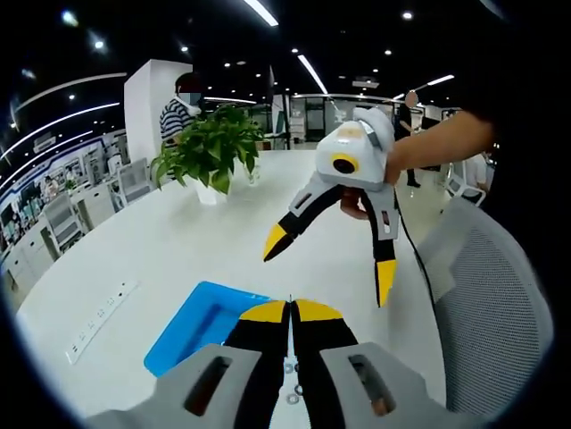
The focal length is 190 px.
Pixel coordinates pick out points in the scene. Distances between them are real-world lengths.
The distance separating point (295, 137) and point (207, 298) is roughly 597.5 centimetres.
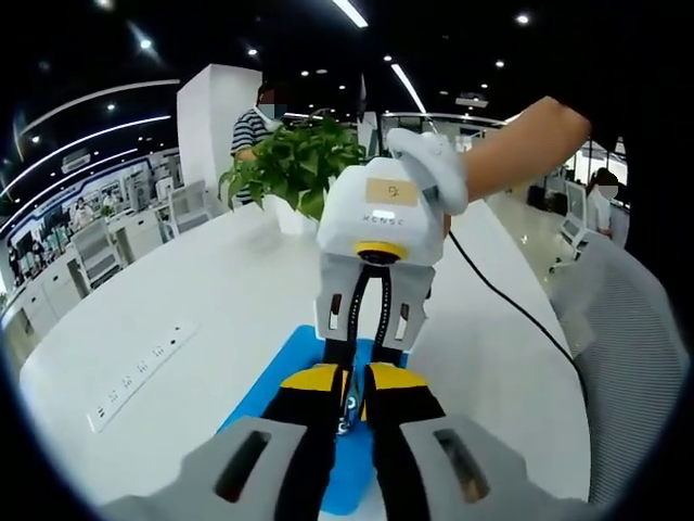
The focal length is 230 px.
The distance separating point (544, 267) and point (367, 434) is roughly 276.3 centimetres.
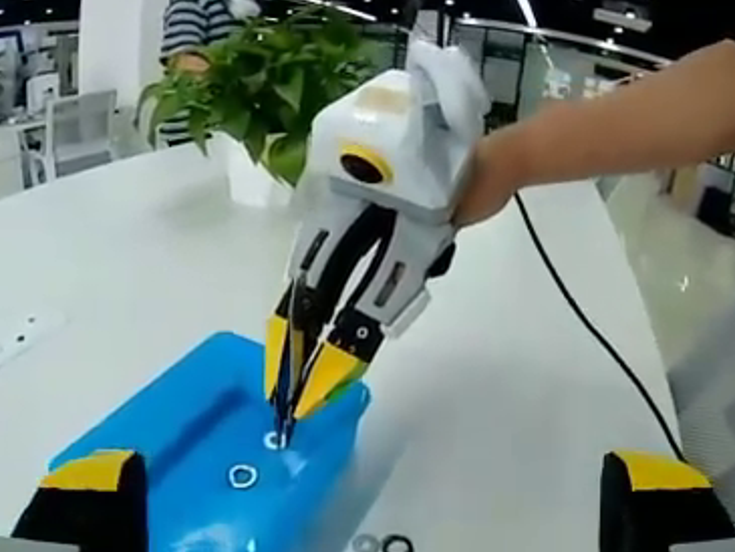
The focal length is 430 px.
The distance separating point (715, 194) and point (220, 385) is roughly 556.2 centimetres.
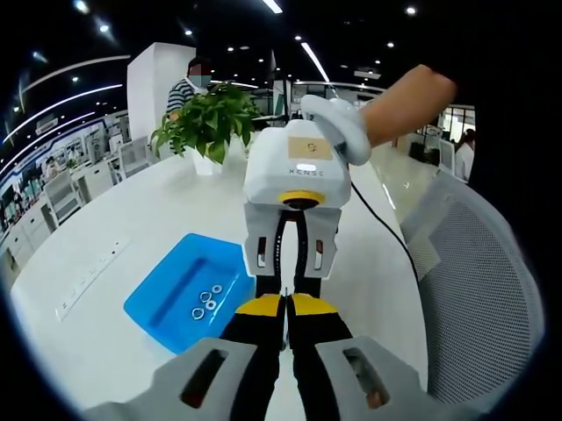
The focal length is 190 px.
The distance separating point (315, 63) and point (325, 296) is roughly 558.3 centimetres.
